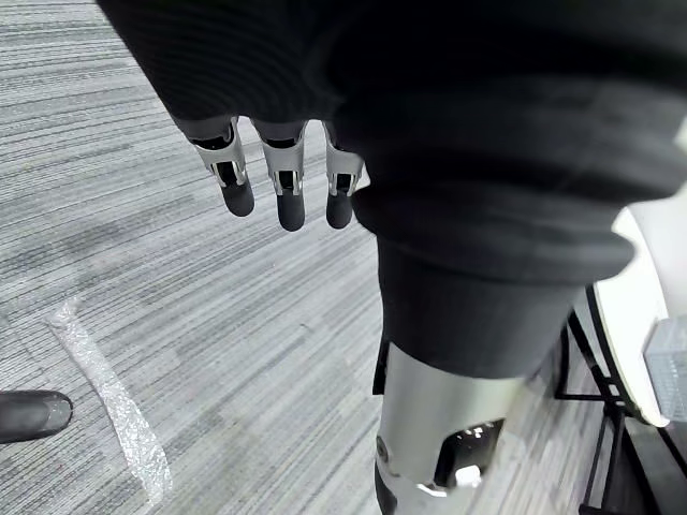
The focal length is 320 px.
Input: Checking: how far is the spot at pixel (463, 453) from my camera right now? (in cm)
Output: 7.5 cm
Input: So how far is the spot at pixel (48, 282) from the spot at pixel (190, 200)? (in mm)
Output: 255 mm
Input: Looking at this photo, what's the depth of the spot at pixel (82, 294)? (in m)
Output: 0.502 m
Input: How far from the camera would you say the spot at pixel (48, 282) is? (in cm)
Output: 48.1 cm
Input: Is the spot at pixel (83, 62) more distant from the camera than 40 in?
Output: no
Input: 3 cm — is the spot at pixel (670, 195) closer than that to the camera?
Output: no
